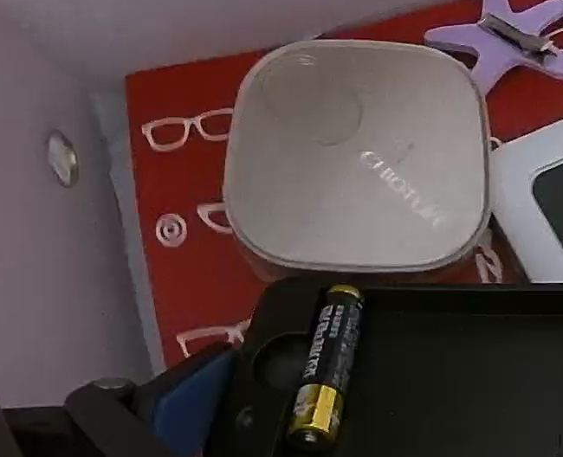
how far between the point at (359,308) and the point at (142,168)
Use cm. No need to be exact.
11 centimeters
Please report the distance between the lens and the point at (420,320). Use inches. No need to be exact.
5 inches
